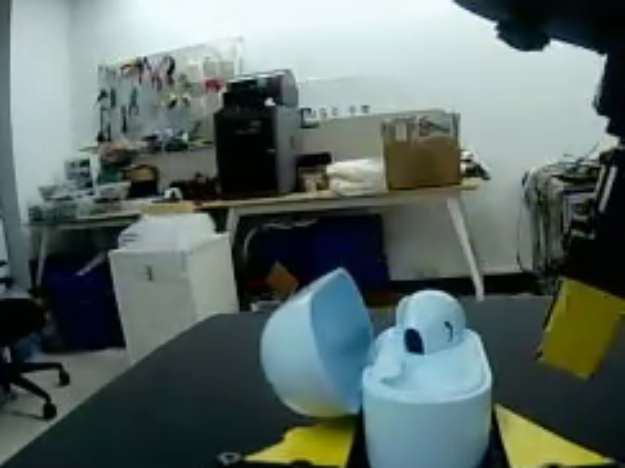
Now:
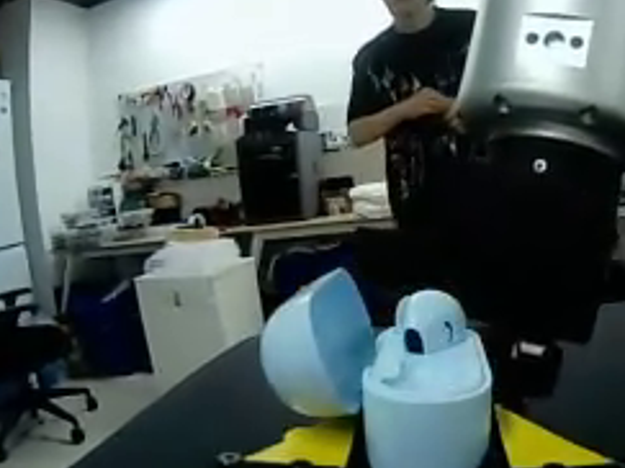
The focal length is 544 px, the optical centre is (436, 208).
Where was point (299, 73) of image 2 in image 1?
[280, 47]
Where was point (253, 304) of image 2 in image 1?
[226, 279]
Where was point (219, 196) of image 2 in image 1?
[196, 170]
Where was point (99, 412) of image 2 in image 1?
[70, 387]
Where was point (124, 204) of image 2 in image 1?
[101, 177]
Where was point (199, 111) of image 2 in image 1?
[178, 84]
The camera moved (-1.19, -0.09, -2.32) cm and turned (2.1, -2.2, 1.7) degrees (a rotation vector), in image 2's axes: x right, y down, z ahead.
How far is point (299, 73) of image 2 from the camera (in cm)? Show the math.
Match in image 1: (280, 47)
Lens distortion: too large to triangulate
Depth ≈ 321.0 cm
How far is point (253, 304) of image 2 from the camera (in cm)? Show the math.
Match in image 1: (226, 279)
Lens distortion: too large to triangulate
Depth ≈ 237.6 cm
